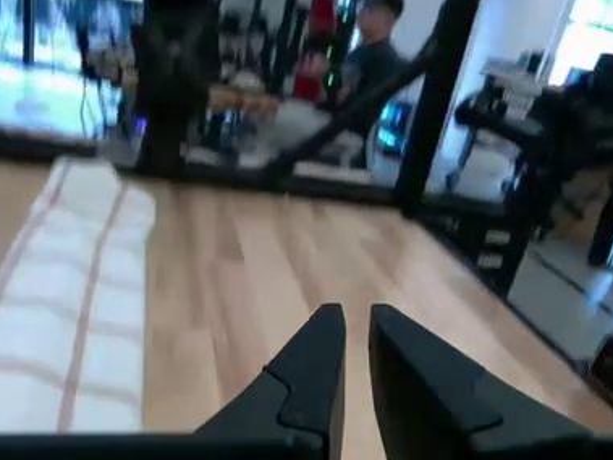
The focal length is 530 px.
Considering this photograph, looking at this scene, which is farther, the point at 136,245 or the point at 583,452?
the point at 136,245

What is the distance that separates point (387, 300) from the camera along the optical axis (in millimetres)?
534

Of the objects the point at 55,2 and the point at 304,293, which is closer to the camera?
the point at 304,293

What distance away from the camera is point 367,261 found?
0.620 metres

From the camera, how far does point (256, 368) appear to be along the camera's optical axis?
1.264 feet

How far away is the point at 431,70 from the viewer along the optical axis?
0.763 metres

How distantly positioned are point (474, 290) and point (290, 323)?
255mm

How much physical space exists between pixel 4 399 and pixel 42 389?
0.080 ft

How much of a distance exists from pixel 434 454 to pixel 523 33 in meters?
4.454

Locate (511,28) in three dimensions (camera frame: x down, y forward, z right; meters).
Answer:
(-1.502, 3.901, 1.534)

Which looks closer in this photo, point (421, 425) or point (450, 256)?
point (421, 425)

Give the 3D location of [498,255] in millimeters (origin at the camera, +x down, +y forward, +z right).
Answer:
(45, 921, 341)

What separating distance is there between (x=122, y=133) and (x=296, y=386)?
804 millimetres

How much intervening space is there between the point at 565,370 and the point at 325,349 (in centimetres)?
47.1

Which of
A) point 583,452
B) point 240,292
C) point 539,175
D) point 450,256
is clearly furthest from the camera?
point 539,175

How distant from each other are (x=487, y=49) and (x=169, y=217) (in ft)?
12.831

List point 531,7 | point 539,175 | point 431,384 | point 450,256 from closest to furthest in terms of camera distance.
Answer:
point 431,384 < point 450,256 < point 539,175 < point 531,7

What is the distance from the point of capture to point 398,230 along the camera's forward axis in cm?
74.9

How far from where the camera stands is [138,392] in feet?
1.096

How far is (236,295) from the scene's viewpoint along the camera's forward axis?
482mm

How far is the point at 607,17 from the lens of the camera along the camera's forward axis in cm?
386.9

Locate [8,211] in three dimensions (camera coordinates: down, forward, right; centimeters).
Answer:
(-1.9, 55.4, -31.4)

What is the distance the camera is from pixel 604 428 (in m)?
0.401
